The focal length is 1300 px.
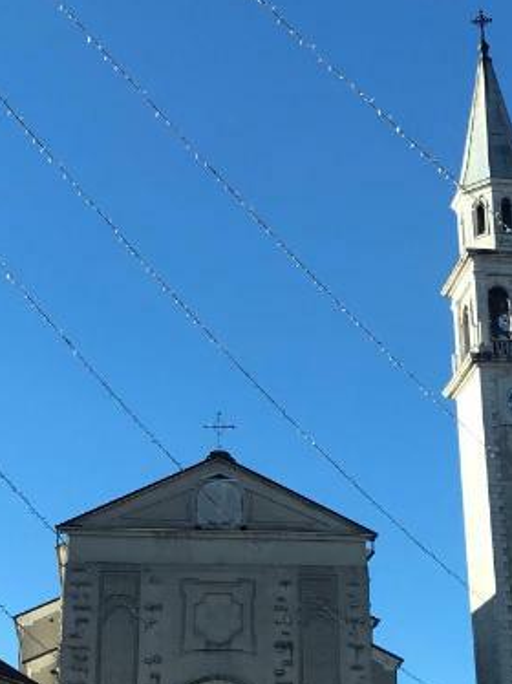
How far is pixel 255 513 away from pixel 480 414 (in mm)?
11997

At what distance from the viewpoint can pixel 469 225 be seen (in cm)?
6391

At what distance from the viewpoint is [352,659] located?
163 ft

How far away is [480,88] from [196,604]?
3259cm

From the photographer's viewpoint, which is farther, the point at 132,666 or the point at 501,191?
the point at 501,191

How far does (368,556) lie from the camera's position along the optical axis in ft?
170

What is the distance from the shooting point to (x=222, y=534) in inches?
2033

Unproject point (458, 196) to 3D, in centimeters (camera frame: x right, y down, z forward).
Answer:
(1027, -730, 6602)

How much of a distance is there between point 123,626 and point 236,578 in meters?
4.79

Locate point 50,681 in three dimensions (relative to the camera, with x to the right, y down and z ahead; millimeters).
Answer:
(-9048, 14967, 56682)

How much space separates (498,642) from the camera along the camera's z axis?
53.1 metres

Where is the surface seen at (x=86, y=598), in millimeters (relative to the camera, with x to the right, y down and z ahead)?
(-6575, 10040, 50294)

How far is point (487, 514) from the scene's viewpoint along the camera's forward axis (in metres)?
55.6

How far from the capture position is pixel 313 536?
5180 centimetres

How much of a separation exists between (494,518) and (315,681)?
11358 mm

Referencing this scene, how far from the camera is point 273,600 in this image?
5058 centimetres

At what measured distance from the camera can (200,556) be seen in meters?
51.4

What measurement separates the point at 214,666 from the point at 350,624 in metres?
5.54

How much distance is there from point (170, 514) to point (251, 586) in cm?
449

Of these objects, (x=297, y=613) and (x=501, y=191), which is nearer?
(x=297, y=613)
